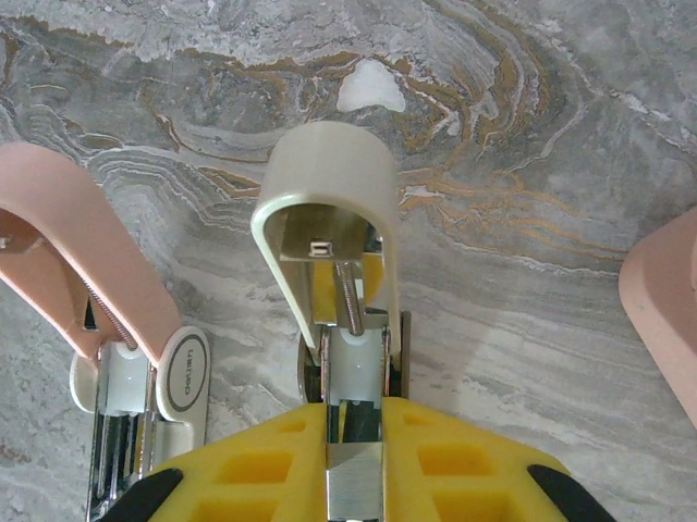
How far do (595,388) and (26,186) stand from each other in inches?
5.49

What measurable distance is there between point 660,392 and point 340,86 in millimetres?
128

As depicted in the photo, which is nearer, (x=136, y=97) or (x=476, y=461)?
(x=476, y=461)

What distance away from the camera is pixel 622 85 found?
12.3 centimetres

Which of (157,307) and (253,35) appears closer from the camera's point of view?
(157,307)

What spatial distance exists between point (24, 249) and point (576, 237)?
0.132m

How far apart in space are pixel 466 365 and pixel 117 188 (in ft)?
0.414

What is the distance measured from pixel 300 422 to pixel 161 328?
49 mm

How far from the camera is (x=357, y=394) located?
3.97 inches

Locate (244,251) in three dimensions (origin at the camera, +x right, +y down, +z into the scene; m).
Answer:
(-0.033, -0.003, 0.134)

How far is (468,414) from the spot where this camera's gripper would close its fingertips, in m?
0.043

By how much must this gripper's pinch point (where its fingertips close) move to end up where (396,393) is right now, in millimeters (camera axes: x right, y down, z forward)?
(11, -3, 13)

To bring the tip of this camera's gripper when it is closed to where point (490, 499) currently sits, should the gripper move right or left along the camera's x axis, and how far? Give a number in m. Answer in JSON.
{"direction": "right", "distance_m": 0.018}

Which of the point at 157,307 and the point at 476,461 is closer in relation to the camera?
the point at 476,461

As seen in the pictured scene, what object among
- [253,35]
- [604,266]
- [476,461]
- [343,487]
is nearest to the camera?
[476,461]

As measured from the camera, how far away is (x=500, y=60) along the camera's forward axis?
0.129m

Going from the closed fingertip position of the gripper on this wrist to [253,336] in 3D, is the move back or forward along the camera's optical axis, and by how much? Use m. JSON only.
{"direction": "forward", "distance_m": 0.037}

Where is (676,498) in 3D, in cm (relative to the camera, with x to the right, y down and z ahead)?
(8.6, 6.2, 11.1)

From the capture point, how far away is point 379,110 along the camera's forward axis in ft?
0.435

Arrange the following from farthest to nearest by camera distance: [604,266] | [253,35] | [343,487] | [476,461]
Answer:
[253,35]
[604,266]
[343,487]
[476,461]

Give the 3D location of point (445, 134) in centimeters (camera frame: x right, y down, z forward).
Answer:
(2.9, -3.9, 12.9)

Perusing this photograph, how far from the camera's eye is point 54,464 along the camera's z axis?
0.444ft

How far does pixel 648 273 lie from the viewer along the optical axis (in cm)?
10.3

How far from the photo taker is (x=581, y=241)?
120 mm

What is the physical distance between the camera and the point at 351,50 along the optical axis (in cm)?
13.6

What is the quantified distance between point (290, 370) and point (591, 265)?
92 millimetres

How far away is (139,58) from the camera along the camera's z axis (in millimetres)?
147
